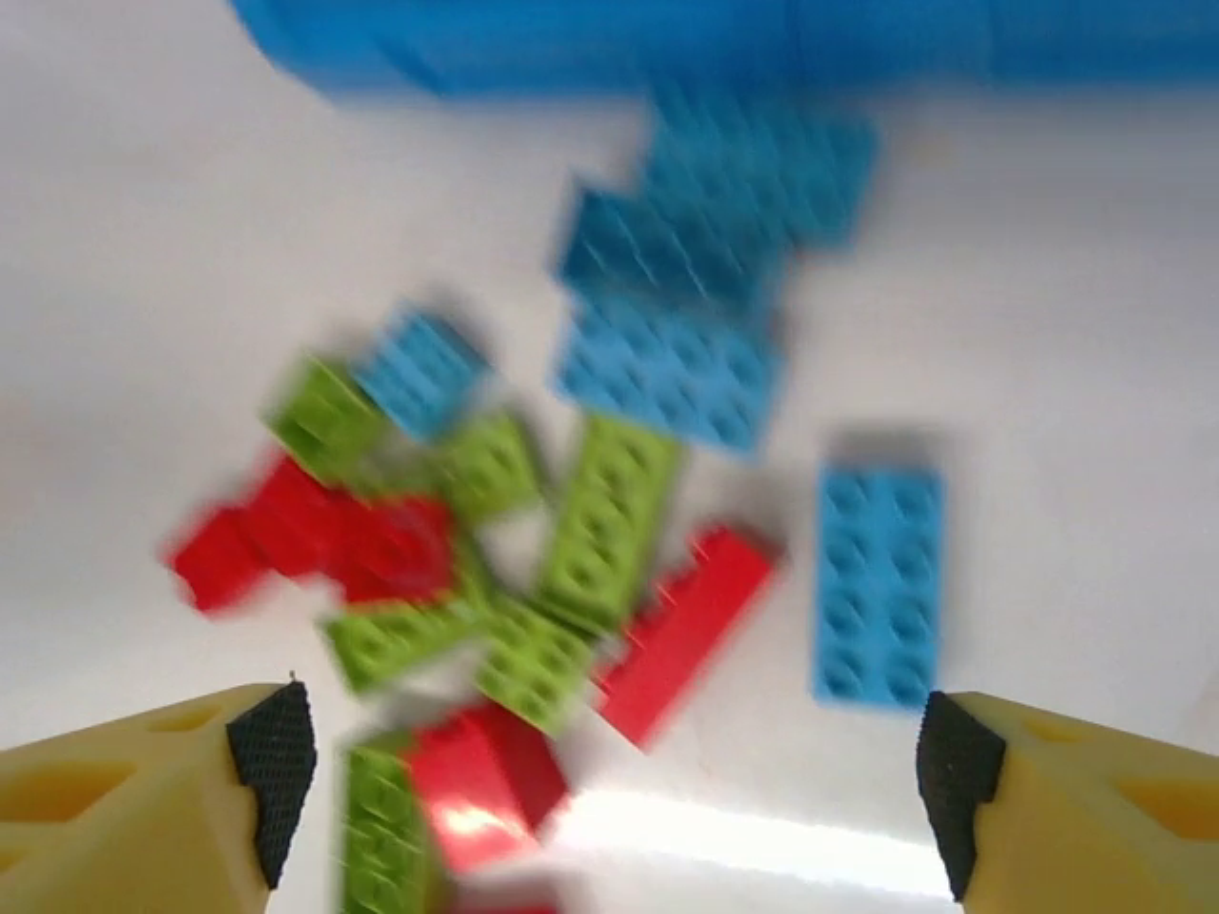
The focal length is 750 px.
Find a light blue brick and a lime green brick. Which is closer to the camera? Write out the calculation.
Light blue brick: at (882, 515), depth ≈ 19.6 cm
Lime green brick: at (595, 566), depth ≈ 23.1 cm
Compare the depths: 19.6 < 23.1
Closer to the camera: light blue brick
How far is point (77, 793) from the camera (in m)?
0.07
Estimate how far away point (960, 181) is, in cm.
20.7
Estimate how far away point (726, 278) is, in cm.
20.7
